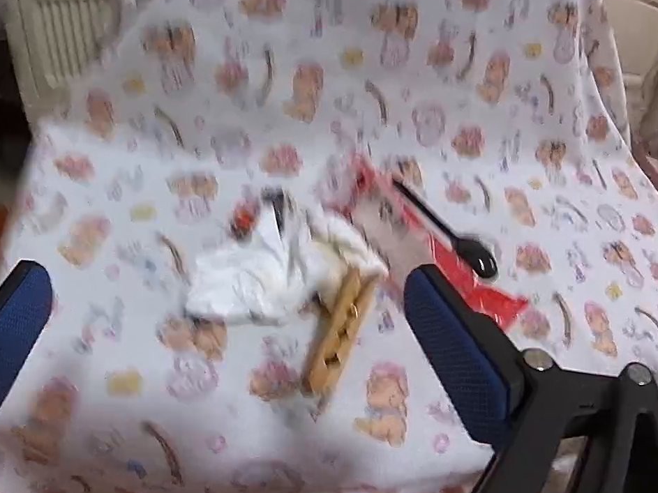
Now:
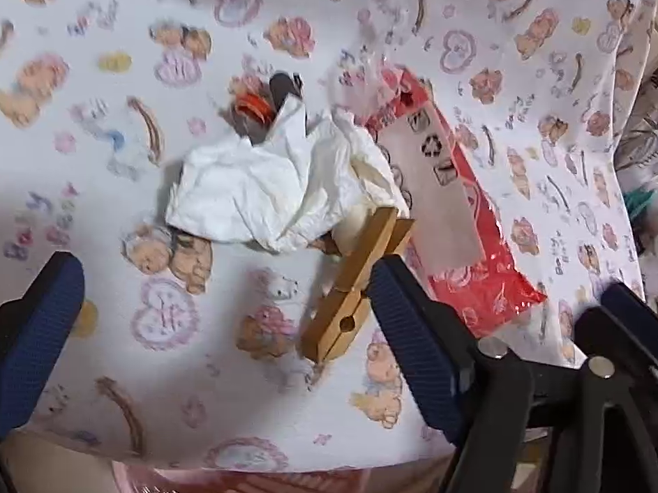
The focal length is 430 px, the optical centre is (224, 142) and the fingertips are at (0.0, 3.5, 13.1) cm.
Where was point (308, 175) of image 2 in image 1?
[288, 258]
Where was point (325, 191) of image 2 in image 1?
[298, 266]
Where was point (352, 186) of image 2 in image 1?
[319, 259]
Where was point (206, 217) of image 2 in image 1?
[213, 304]
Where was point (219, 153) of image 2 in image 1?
[217, 257]
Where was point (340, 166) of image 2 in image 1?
[304, 244]
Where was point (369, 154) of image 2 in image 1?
[339, 231]
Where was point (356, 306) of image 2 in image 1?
[337, 345]
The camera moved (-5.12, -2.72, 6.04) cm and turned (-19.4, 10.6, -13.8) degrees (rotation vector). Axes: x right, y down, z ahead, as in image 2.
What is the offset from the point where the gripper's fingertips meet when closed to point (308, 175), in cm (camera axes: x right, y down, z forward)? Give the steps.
Match in image 1: (288, 258)
Lens distortion: small
Corrected for the turn = (288, 258) rotated by (19.4, -10.6, 13.8) degrees = (196, 112)
Parallax in x = 196 - 308 = -112 px
Pixels from centre = 196 - 224 = -28 px
Depth = (focal length × move right - pixels from centre × move ahead) / parallax = (430 × (-5.12) - (-28) × 6.04) / (-112) = (-2201.6 - (-169.12)) / (-112) = -2032.48 / (-112) = 18.1 cm
Right of the camera = (x - centre x) × depth / focal length = (308 - 224) × 18.1 / 430 = 3.5 cm
Down from the camera = (y - centre y) × depth / focal length = (175 - 142) × 18.1 / 430 = 1.4 cm
Offset = (right, down, depth) - fingertips = (3.5, 1.4, 18.1) - (0.0, 3.5, 13.1) = (3.5, -2.1, 5.0) cm
Between the fingers? no
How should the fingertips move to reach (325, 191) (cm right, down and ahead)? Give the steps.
Match in image 1: (298, 266)
Lens distortion: small
Corrected for the turn = (298, 266) rotated by (19.4, -10.6, 13.8) degrees = (203, 121)
Parallax in x = 203 - 325 = -122 px
Pixels from centre = 203 - 224 = -21 px
Depth = (focal length × move right - pixels from centre × move ahead) / parallax = (430 × (-5.12) - (-21) × 6.04) / (-122) = (-2201.6 - (-126.84)) / (-122) = -2074.76 / (-122) = 17.0 cm
Right of the camera = (x - centre x) × depth / focal length = (325 - 224) × 17.0 / 430 = 4.0 cm
Down from the camera = (y - centre y) × depth / focal length = (191 - 142) × 17.0 / 430 = 1.9 cm
Offset = (right, down, depth) - fingertips = (4.0, 1.9, 17.0) - (0.0, 3.5, 13.1) = (4.0, -1.6, 3.9) cm
Between the fingers? no
